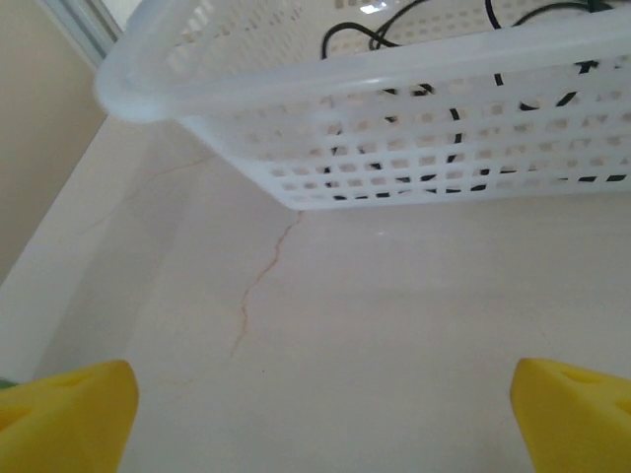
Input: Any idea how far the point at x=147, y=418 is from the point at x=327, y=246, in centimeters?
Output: approx 11.6 cm
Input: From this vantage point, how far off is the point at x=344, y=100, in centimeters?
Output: Roughly 11.4 cm.
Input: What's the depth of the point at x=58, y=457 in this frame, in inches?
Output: Approximately 2.7 in.
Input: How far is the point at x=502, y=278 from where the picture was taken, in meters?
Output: Roughly 0.167 m.
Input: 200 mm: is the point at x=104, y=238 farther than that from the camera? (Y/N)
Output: Y
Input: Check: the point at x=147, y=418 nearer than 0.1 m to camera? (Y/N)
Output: N
